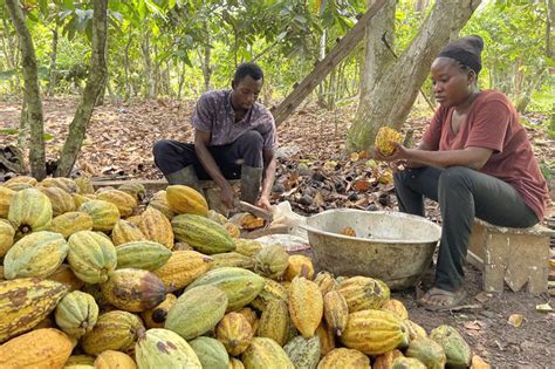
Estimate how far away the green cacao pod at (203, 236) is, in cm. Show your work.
Endpoints: (172, 218), (234, 249)
Physical size ≈ 28.7 cm
Size in the image = √((234 - 172)² + (249 - 218)²) = 69 px
Focal length ≈ 490 px
Distance from the camera = focal length × physical size / size in the image = 490 × 28.7 / 69 = 203.8 cm
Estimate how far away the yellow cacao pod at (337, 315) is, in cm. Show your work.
Endpoints: (336, 289), (337, 335)
Physical size ≈ 16.4 cm
Size in the image = √((337 - 336)² + (335 - 289)²) = 46 px
Distance from the camera = focal length × physical size / size in the image = 490 × 16.4 / 46 = 174.7 cm
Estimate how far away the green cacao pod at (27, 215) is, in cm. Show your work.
Endpoints: (28, 187), (28, 233)
Physical size ≈ 16.1 cm
Size in the image = 233 - 187 = 46 px
Distance from the camera = focal length × physical size / size in the image = 490 × 16.1 / 46 = 171.5 cm
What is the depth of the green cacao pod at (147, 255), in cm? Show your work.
Endpoints: (115, 249), (172, 254)
Physical size ≈ 19.4 cm
Size in the image = √((172 - 115)² + (254 - 249)²) = 57 px
Distance from the camera = focal length × physical size / size in the image = 490 × 19.4 / 57 = 166.8 cm
